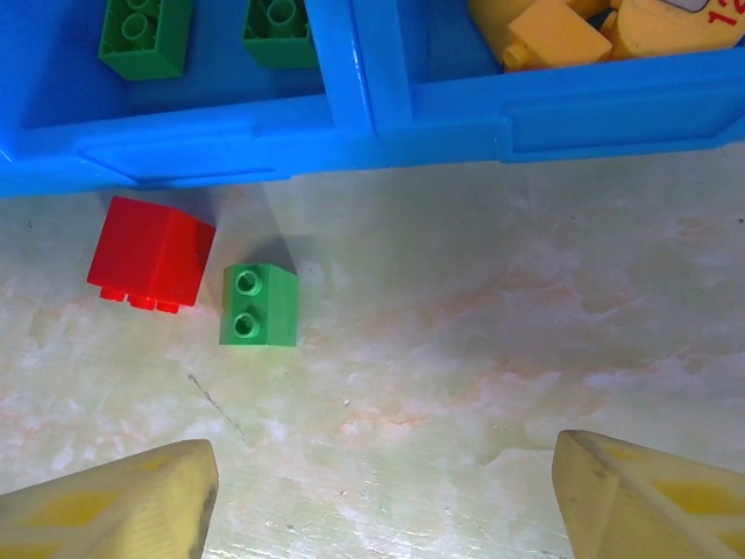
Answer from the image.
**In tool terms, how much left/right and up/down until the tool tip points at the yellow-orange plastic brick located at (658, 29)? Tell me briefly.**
It needs 9.2 cm right and 8.5 cm up.

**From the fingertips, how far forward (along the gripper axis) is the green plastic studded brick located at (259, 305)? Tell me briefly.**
Approximately 8.1 cm.

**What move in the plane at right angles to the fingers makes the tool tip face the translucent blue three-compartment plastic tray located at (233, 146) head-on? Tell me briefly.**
5.2 cm left and 4.8 cm up.

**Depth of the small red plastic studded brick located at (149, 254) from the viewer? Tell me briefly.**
Maybe 18.2 cm.

